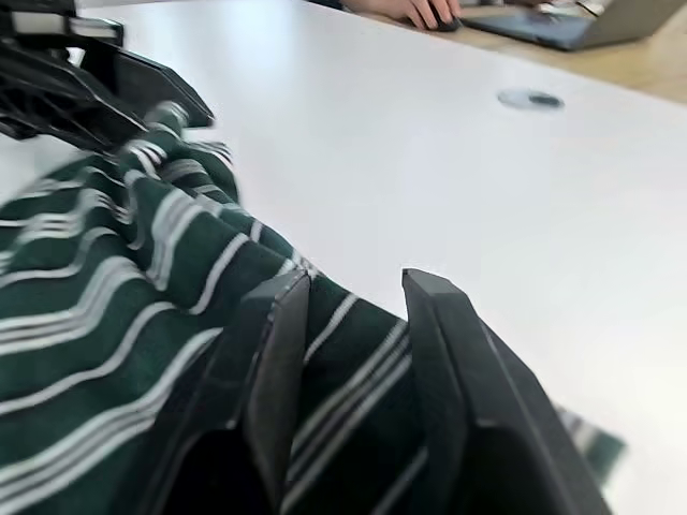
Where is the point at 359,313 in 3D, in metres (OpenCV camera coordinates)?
(0.004, 0.013, 0.105)

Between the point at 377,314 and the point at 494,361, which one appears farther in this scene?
the point at 377,314

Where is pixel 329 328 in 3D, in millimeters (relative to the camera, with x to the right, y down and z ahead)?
(-6, 17, 101)

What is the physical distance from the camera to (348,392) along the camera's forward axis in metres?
0.090

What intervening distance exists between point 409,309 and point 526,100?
309 mm

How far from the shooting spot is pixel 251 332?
66mm

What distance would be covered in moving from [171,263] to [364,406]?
0.082 metres

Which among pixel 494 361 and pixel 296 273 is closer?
pixel 494 361

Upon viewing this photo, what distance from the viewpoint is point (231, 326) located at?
0.221 feet

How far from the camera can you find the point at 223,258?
0.369 feet

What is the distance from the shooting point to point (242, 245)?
115 millimetres

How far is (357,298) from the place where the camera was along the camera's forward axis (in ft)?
0.356

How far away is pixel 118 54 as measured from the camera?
187 mm

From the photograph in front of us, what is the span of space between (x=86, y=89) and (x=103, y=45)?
57 millimetres

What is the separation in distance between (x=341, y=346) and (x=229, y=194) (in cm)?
11.6

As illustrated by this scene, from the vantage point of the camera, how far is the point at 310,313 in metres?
0.104

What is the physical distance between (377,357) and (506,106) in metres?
0.289

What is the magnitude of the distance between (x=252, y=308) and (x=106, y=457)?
0.073 metres

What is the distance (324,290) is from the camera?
0.110 m

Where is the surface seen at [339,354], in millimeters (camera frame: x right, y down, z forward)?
(-2, 24, 97)

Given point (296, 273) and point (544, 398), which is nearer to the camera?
point (544, 398)
